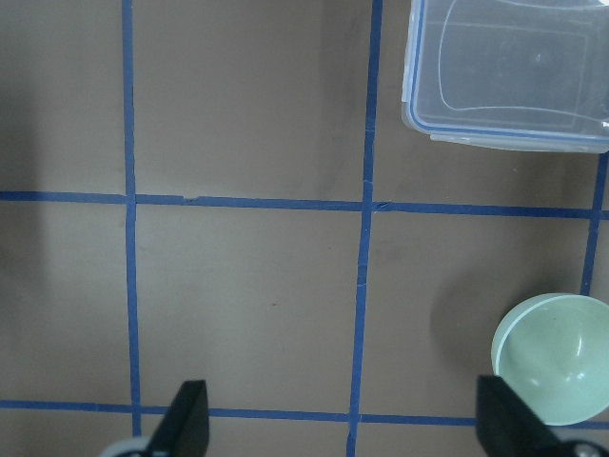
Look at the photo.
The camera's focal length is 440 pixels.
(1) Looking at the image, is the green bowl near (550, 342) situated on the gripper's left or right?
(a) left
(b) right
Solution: b
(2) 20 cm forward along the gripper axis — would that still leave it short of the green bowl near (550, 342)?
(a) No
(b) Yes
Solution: b
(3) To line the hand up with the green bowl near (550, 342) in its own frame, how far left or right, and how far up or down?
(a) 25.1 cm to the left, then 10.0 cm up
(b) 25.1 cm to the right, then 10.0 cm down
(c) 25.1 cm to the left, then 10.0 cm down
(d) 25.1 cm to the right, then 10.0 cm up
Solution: b
